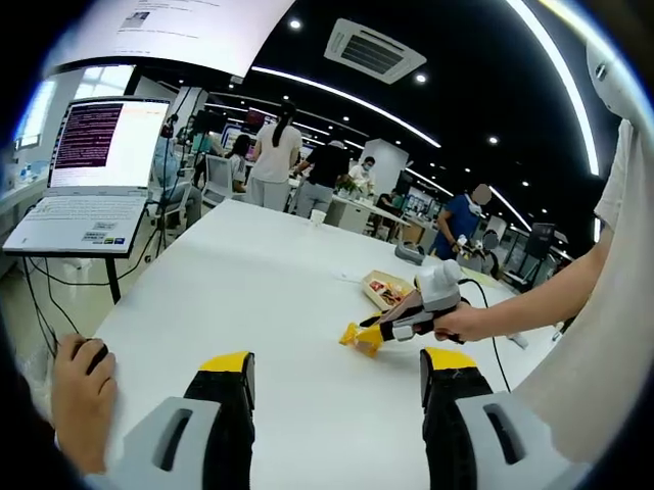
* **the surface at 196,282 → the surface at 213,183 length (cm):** 200.5
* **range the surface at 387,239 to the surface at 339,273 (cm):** 385.5
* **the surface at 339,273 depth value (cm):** 65.0
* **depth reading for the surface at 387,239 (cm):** 433.2
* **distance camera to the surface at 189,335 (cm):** 24.7
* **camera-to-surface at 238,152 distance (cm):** 202.4
